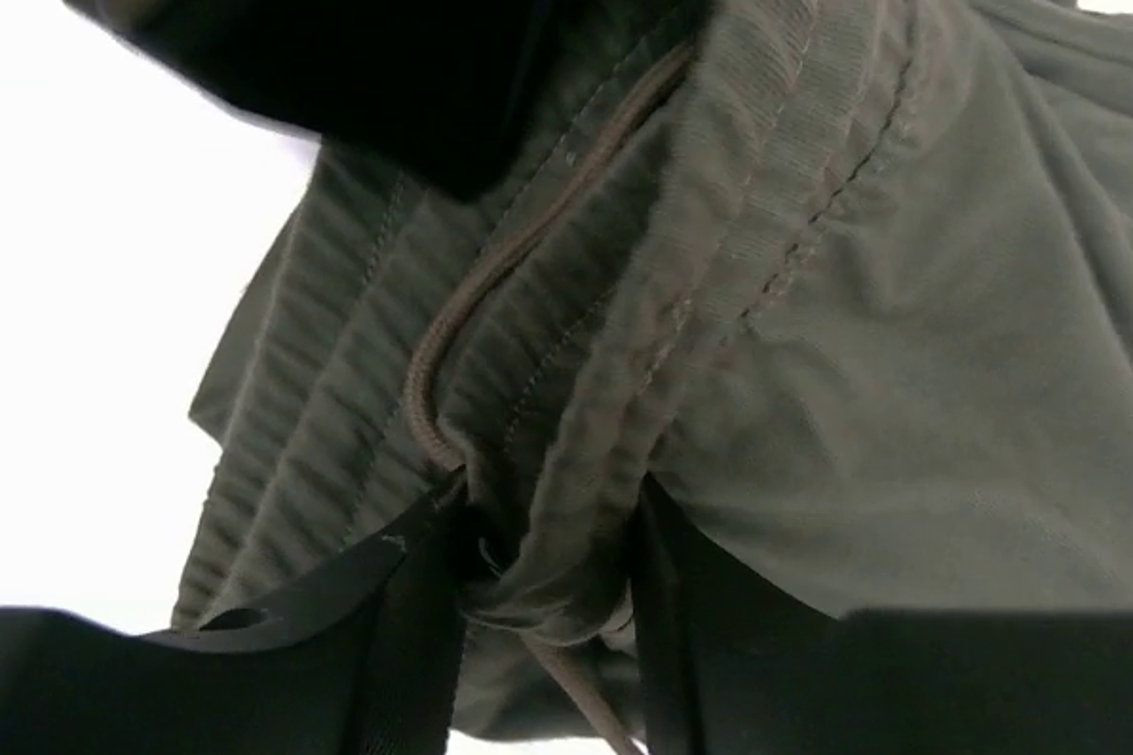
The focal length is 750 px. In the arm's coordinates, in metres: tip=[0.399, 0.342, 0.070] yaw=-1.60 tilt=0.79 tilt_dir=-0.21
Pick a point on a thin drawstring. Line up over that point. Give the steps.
Thin drawstring: pixel (664, 77)
Going straight down, the gripper lands at: (552, 485)
Error right in the picture: about 0.016 m
Error up in the picture: about 0.072 m
Picture right, in the arm's axes = (cos(yaw), sin(yaw)) = (cos(-1.60), sin(-1.60)) = (-0.029, -1.000)
Picture up, in the arm's axes = (-sin(yaw), cos(yaw)) = (1.000, -0.029)
Move = error right * picture right + error up * picture up = 0.016 * (-0.029, -1.000) + 0.072 * (1.000, -0.029) = (0.072, -0.018) m
New position = tip + move = (0.399, 0.342) + (0.072, -0.018) = (0.471, 0.324) m
Length of the move = sqrt(0.072^2 + (-0.018)^2) = 0.074 m
Lined up before moving (within 0.02 m)? 0.074 >= 0.02, so no
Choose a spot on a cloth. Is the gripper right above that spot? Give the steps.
Cloth: pixel (854, 299)
Going straight down, the gripper lands at: (552, 485)
Error right in the picture: about 0.055 m
Error up in the picture: about 0.037 m
Picture right, in the arm's axes = (cos(yaw), sin(yaw)) = (cos(-1.60), sin(-1.60)) = (-0.029, -1.000)
Picture up, in the arm's axes = (-sin(yaw), cos(yaw)) = (1.000, -0.029)
Move = error right * picture right + error up * picture up = 0.055 * (-0.029, -1.000) + 0.037 * (1.000, -0.029) = (0.035, -0.056) m
New position = tip + move = (0.399, 0.342) + (0.035, -0.056) = (0.434, 0.286) m
Length of the move = sqrt(0.035^2 + (-0.056)^2) = 0.066 m
Lined up (within 0.02 m)? 0.066 >= 0.02, so no
